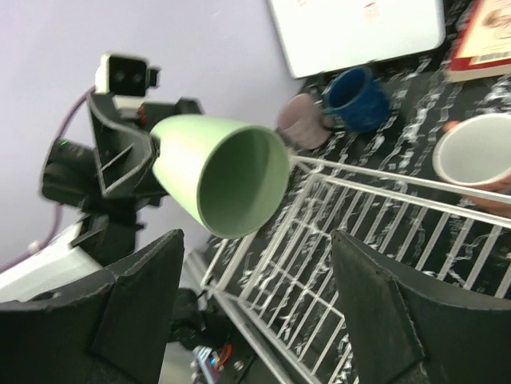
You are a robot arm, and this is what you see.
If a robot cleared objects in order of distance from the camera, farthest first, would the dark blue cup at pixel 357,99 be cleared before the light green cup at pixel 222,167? yes
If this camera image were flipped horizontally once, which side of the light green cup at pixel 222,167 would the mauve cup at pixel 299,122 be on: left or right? left
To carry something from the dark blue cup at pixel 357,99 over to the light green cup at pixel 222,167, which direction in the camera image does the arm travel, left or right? left
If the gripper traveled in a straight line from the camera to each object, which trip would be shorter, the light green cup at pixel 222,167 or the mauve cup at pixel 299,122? the light green cup
